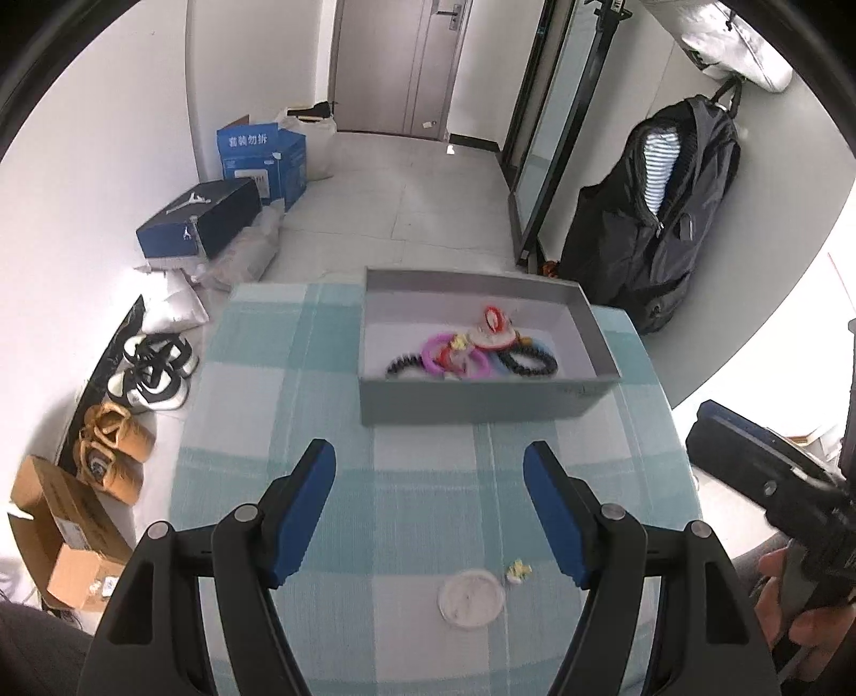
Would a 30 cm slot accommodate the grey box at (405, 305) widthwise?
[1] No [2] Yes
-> [2] Yes
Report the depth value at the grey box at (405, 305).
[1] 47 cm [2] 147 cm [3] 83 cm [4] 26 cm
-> [4] 26 cm
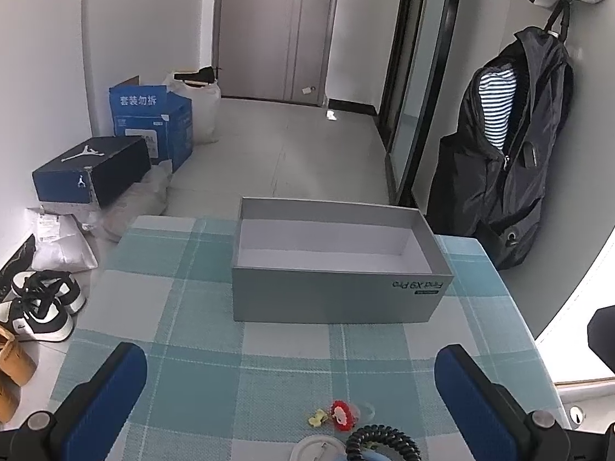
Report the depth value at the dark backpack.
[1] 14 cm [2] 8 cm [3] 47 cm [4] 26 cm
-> [3] 47 cm
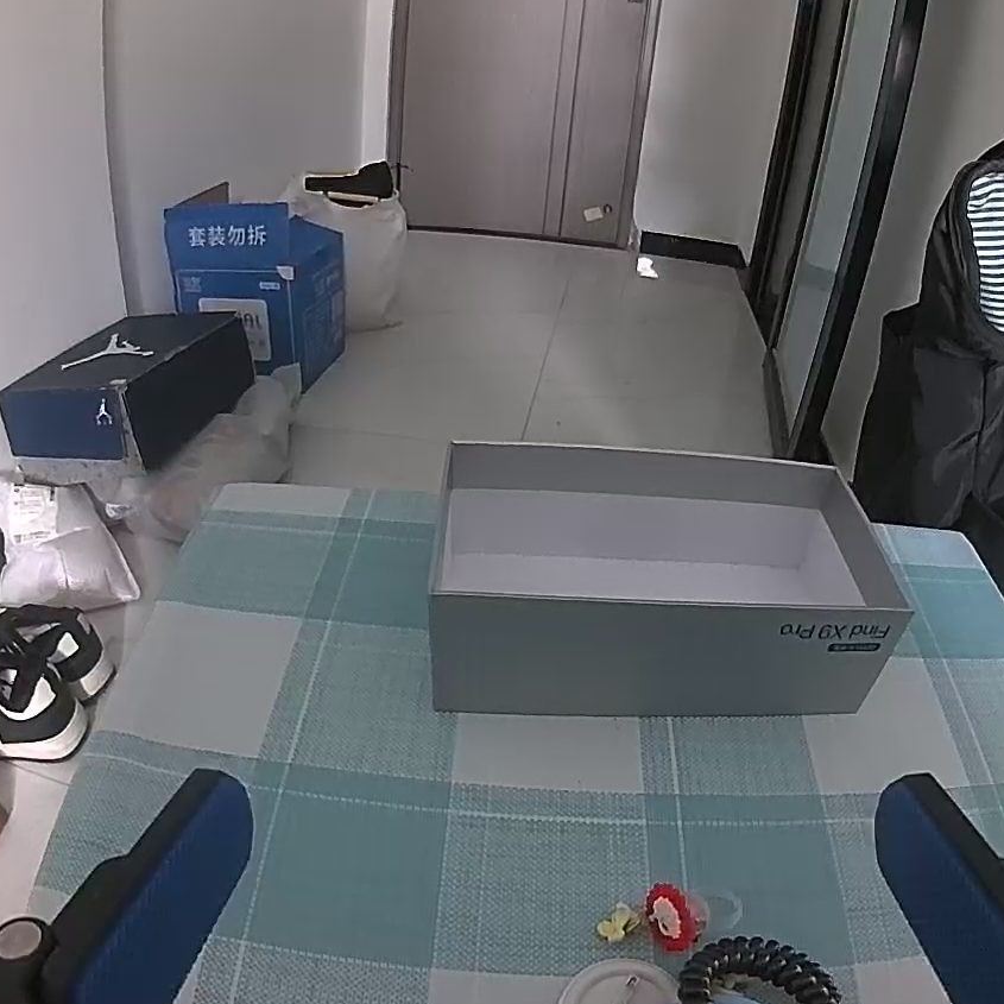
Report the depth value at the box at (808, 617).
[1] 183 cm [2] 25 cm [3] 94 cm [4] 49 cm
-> [2] 25 cm
